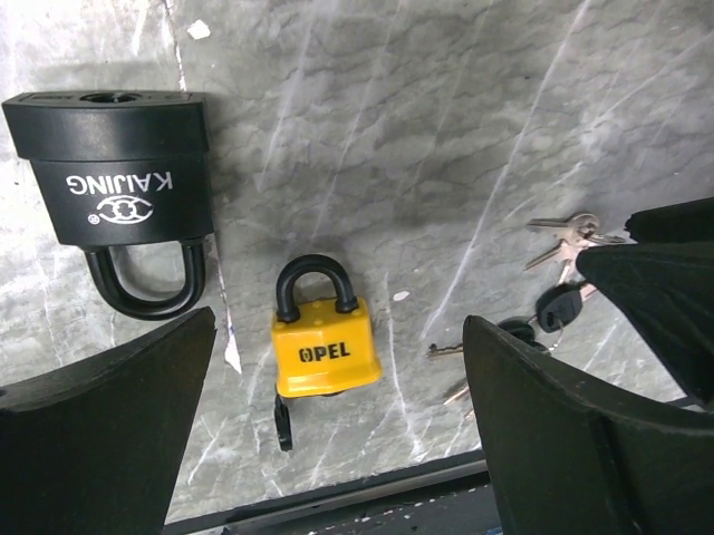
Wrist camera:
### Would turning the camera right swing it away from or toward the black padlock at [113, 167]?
away from

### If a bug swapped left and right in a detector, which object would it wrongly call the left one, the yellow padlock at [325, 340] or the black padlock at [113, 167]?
the yellow padlock

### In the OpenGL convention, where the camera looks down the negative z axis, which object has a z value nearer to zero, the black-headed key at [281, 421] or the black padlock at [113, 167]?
the black padlock

